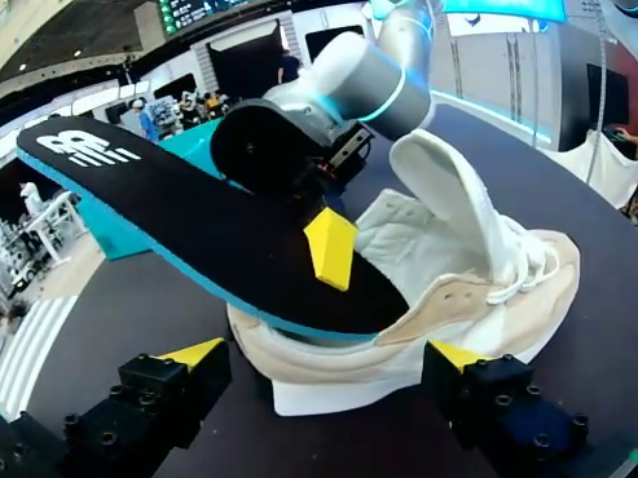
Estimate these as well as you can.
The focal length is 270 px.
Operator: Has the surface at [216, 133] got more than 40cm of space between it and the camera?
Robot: nope
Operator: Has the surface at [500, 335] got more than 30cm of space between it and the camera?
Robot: nope
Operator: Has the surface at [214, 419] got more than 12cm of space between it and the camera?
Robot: yep
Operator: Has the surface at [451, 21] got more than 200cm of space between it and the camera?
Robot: yep
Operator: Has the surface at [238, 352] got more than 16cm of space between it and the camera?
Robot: yep
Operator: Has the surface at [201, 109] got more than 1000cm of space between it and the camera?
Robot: nope
